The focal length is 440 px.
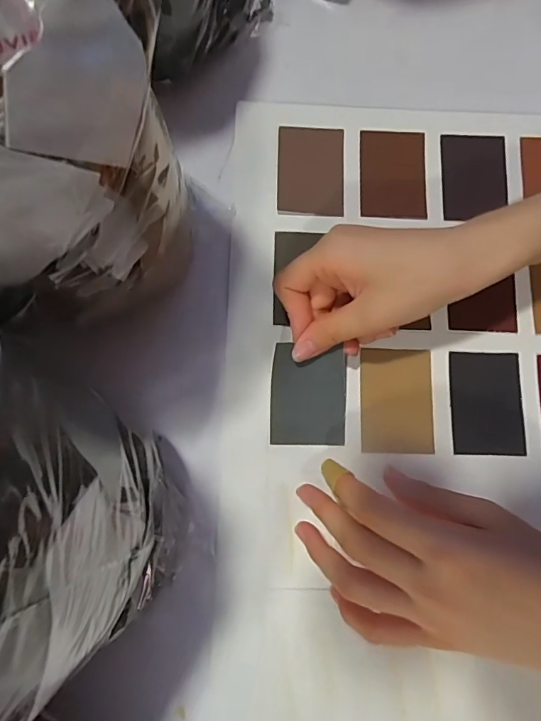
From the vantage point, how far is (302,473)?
0.28 meters

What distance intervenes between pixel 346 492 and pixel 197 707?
0.16m

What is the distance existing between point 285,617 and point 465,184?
1.032 ft

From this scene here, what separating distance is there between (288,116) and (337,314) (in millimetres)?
169

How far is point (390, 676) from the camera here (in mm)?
264

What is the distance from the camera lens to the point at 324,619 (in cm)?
26.7

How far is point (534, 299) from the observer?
12.12 inches

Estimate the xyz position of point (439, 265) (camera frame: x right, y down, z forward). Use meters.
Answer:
(0.092, -0.052, 0.242)

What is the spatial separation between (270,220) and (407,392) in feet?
0.50

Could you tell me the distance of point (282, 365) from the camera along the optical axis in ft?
0.93

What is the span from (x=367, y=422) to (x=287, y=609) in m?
0.12

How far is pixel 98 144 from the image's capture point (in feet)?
0.48

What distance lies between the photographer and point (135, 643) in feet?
0.82

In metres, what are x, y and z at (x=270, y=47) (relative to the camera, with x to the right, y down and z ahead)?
(0.000, -0.245, 0.347)

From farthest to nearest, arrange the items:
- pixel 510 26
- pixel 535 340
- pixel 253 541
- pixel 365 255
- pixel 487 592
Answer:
pixel 510 26 > pixel 535 340 > pixel 253 541 > pixel 365 255 > pixel 487 592

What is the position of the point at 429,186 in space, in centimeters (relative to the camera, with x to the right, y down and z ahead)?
(11.5, -12.6, 32.2)

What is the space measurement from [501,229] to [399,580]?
0.19 meters

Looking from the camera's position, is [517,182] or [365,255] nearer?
[365,255]

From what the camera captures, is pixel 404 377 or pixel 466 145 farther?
pixel 466 145

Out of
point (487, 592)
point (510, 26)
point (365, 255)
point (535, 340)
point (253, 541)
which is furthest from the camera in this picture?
point (510, 26)

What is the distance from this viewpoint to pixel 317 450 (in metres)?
0.29

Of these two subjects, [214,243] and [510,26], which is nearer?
[214,243]

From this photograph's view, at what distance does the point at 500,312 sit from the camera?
303mm
